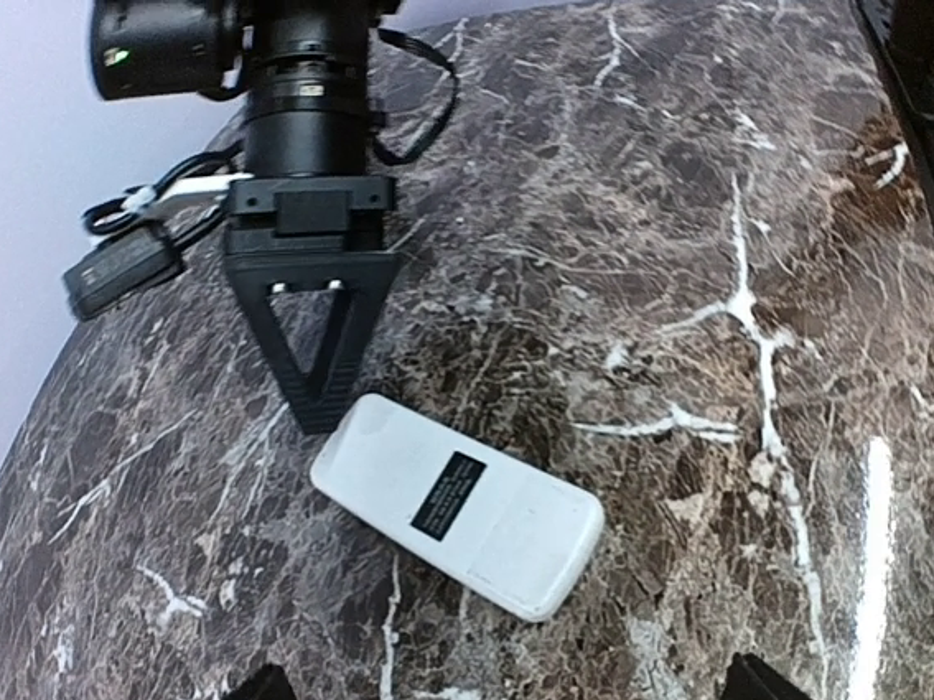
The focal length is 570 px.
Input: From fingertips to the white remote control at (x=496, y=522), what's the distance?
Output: Straight-line range from the fingertips to the white remote control at (x=496, y=522): 12.1 centimeters.
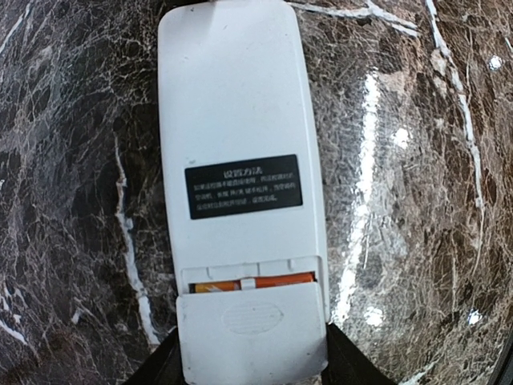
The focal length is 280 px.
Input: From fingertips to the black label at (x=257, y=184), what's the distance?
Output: Straight-line range from the fingertips to the black label at (x=257, y=184): 5.7 centimeters.
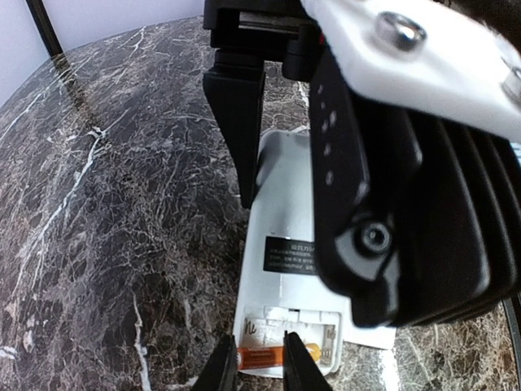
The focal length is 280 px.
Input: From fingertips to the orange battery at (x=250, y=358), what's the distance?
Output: Straight-line range from the fingertips to the orange battery at (x=250, y=358): 1.8 centimeters.
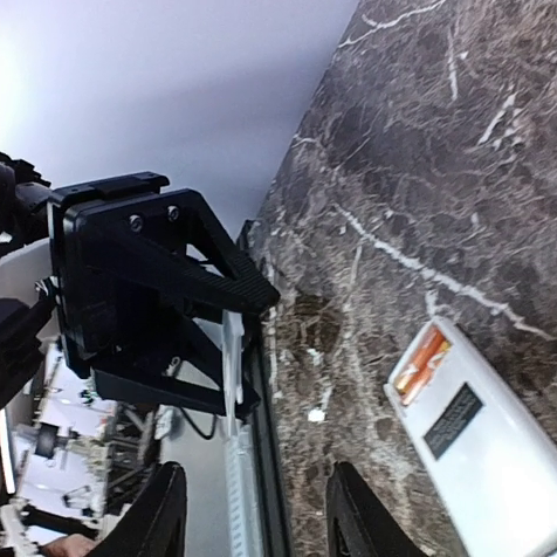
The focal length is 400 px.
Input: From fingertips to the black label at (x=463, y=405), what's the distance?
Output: Straight-line range from the fingertips to the black label at (x=463, y=405): 11.3 centimeters.
